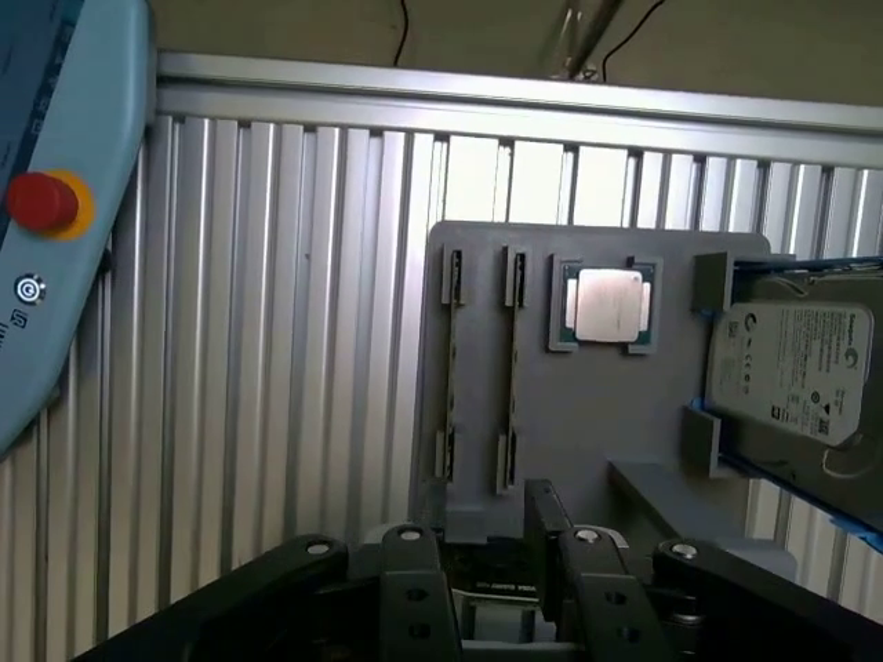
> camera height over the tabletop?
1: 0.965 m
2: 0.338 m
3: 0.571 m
2: 0.338 m
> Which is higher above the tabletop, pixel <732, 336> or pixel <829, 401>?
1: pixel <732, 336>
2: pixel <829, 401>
2: pixel <829, 401>
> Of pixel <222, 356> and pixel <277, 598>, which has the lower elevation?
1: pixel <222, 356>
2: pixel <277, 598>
1: pixel <222, 356>
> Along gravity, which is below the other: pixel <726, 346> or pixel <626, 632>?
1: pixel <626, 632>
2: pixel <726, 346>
2: pixel <726, 346>
